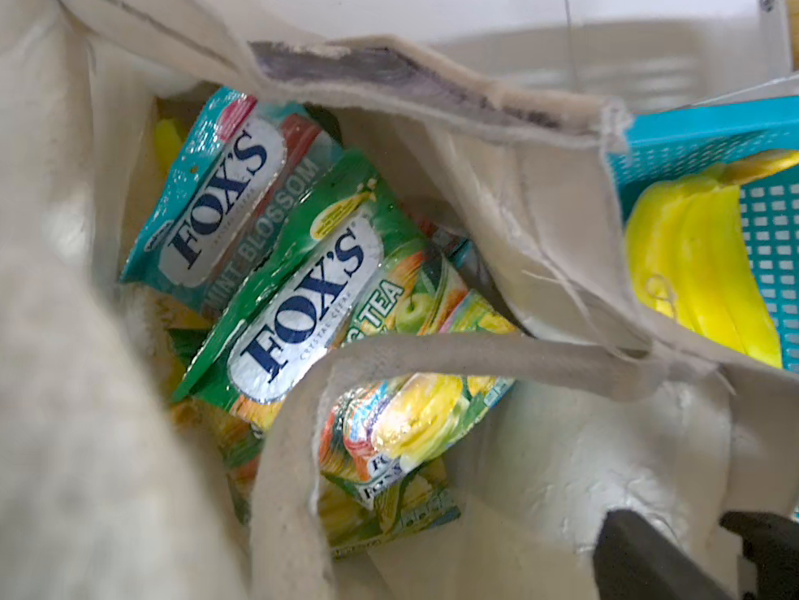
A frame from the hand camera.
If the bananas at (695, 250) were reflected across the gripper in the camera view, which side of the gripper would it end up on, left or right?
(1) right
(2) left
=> 2
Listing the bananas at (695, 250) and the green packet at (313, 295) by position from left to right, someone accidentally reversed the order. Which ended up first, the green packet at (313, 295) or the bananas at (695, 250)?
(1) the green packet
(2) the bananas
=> 2
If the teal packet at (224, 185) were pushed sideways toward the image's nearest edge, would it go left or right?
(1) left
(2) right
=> 1
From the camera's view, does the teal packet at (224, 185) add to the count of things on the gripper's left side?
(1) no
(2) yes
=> 2
